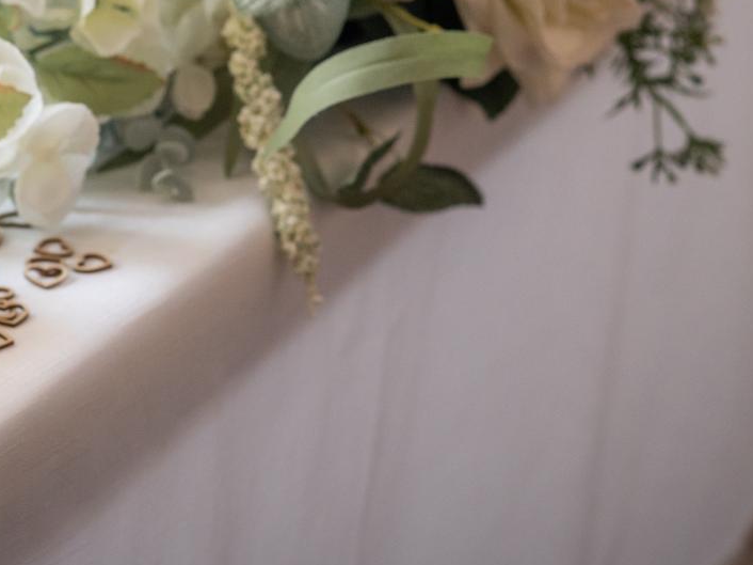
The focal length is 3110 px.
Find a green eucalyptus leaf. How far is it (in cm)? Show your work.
Pixel: (381, 74)
Endpoints: (266, 139), (487, 36)
Span in pixels = sqrt((487 - 266)^2 + (139 - 36)^2) = 244 px
True span ≈ 8.3 cm
Depth = focal length * true span / span in pixels = 3110 * 8.3 / 244 = 105.8 cm
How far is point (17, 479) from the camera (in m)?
0.990
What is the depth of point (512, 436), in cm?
139.4
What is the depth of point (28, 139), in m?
1.059
